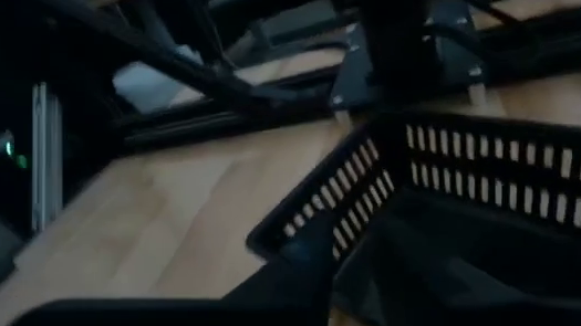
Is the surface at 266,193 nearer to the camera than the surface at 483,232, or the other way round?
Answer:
the surface at 483,232
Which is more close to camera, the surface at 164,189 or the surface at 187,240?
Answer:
the surface at 187,240
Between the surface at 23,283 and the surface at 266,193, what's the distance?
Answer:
8.6 inches
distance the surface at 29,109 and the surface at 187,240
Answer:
11.0 inches
